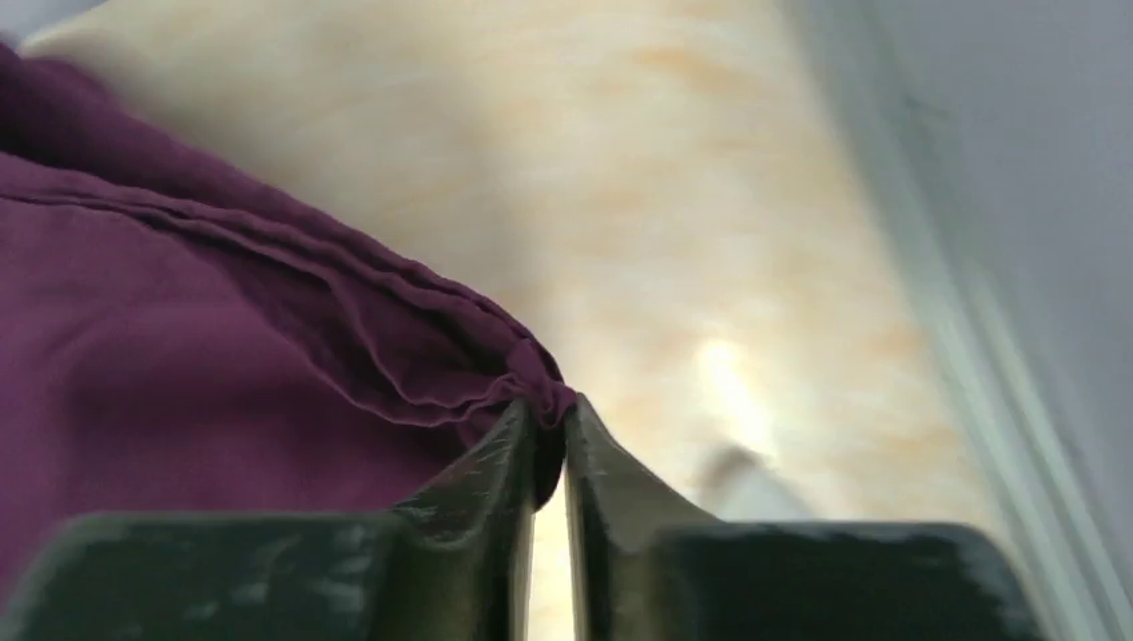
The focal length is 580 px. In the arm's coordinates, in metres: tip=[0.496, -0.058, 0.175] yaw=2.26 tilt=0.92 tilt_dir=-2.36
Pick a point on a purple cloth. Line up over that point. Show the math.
Purple cloth: at (253, 367)
Going straight down, the gripper lands at: (588, 378)
Offset right in the picture ≈ -0.142 m
Offset up in the picture ≈ 0.005 m
Picture right, in the arm's axes = (cos(yaw), sin(yaw)) = (cos(2.26), sin(2.26)) = (-0.636, 0.772)
Picture up, in the arm's axes = (-sin(yaw), cos(yaw)) = (-0.772, -0.636)
Move = offset right × picture right + offset up × picture up = -0.142 × (-0.636, 0.772) + 0.005 × (-0.772, -0.636) = (0.086, -0.113) m
Goal = tip + move = (0.496, -0.058) + (0.086, -0.113) = (0.582, -0.171) m
Distance to move = √(0.086² + (-0.113)²) = 0.142 m
Lined up already (within 0.02 m)? 0.142 ≥ 0.02, so no
